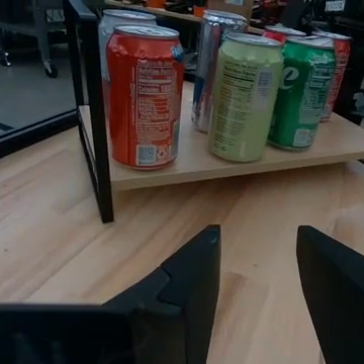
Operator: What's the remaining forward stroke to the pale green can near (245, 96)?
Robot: About 22.5cm.
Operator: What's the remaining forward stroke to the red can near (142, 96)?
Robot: About 18.0cm.
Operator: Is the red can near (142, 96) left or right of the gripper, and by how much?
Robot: 8.5cm left, roughly.
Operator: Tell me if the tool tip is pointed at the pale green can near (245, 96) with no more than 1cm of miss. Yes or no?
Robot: No
